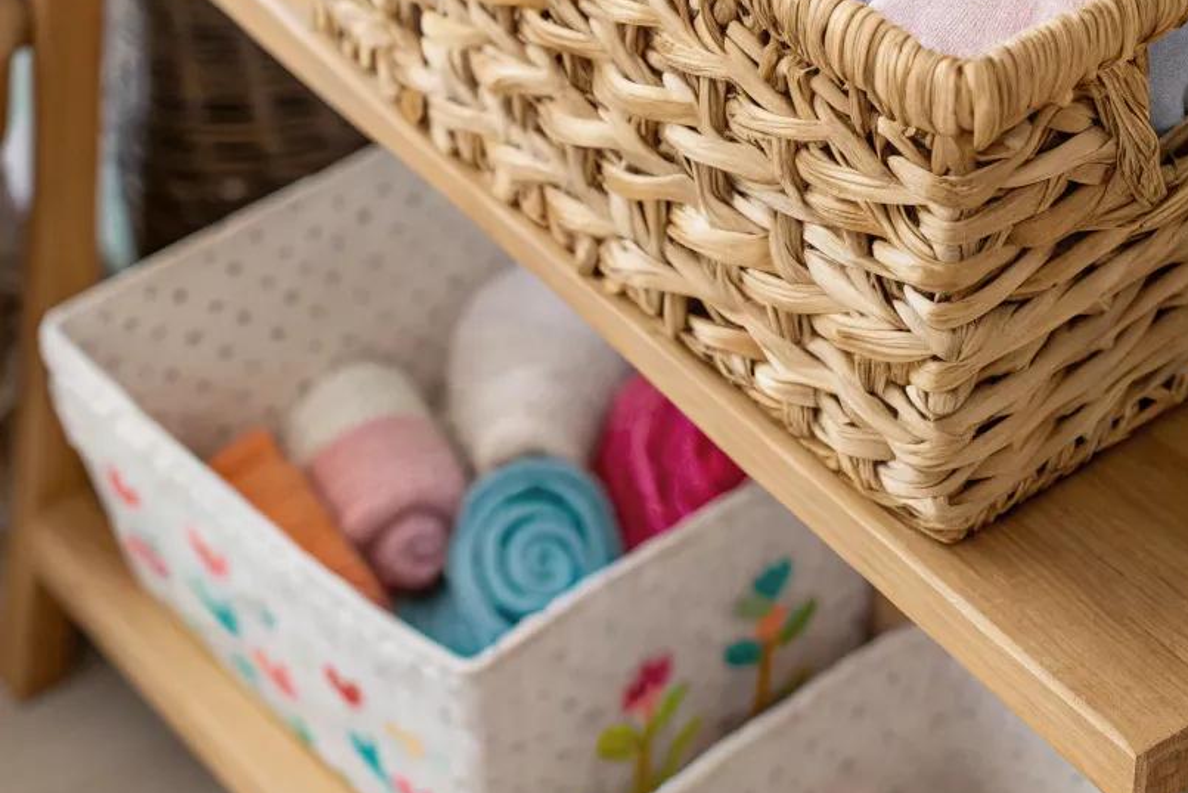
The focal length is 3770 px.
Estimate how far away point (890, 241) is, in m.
0.935
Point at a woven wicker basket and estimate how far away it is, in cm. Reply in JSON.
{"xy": [824, 108], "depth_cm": 93.6}
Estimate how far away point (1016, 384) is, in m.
0.963
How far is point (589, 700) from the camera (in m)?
1.295
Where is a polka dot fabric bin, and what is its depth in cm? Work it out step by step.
Position in the image: (335, 647)
Edges: (105, 287), (676, 764)
Size in the image = sqrt((676 - 105)^2 + (764 - 287)^2) = 744 px
Actual size ≈ 26.7 cm
Distance from the camera = focal length * actual size / size in the image = 3770 * 26.7 / 744 = 135.3 cm
